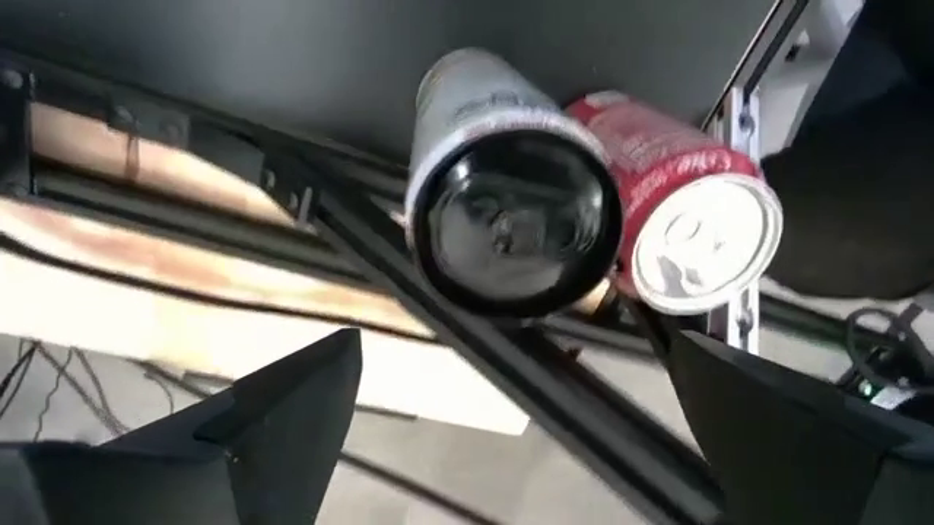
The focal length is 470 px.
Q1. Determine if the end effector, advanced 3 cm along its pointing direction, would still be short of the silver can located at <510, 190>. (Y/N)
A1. N

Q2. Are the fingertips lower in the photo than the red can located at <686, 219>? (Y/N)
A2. Y.

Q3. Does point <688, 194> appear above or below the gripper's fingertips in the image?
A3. Point <688, 194> appears above the gripper's fingertips in the image.

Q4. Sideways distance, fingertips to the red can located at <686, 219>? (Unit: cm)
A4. 6.3 cm right, roughly.

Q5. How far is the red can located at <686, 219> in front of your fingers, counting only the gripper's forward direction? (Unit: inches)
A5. I'd say 2.4 in.

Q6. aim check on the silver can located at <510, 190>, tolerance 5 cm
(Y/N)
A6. Y

